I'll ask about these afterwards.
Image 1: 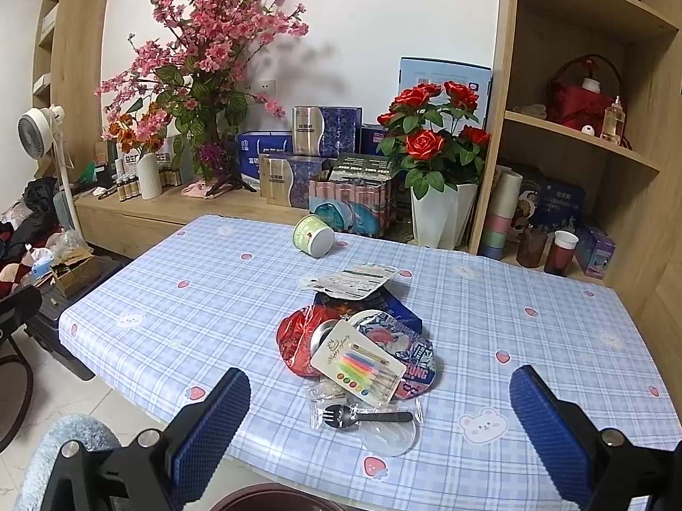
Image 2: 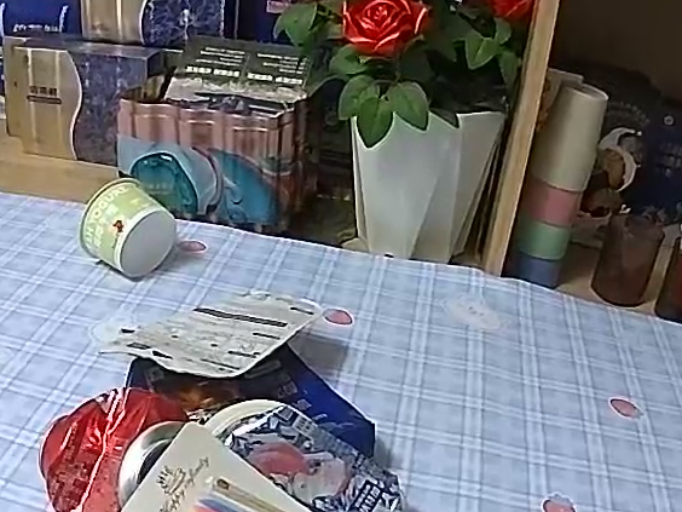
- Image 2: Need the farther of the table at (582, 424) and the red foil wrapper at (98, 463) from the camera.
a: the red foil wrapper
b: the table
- b
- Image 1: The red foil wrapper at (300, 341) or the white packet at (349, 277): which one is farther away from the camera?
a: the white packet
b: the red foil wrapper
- a
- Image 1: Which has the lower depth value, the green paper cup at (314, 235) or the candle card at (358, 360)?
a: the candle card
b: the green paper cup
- a
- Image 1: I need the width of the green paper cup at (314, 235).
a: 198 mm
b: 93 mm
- b
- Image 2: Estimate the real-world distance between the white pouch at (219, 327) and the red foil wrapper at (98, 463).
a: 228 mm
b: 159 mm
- b
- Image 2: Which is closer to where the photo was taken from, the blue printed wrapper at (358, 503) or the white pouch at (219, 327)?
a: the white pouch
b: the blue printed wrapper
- b
